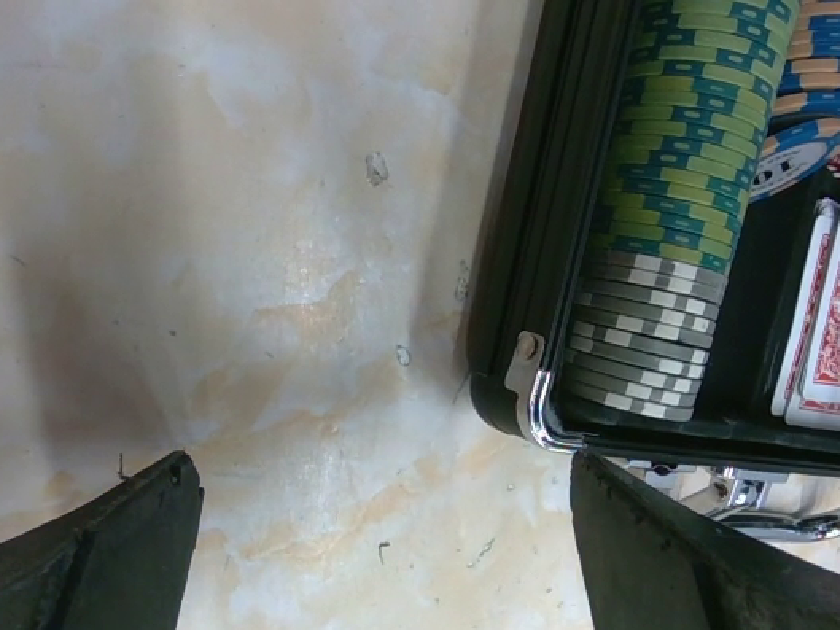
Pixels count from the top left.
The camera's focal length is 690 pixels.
(1) how much to nudge the hand left or right for the black case located at x=735, y=436
Use m. Roughly is fine. Return JSON. Count right as positive.
Solution: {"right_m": 0.10}
(2) Let me know the depth of the black case located at x=735, y=436. Use m. Roughly is fine. Return JSON.
Solution: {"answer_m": 0.19}
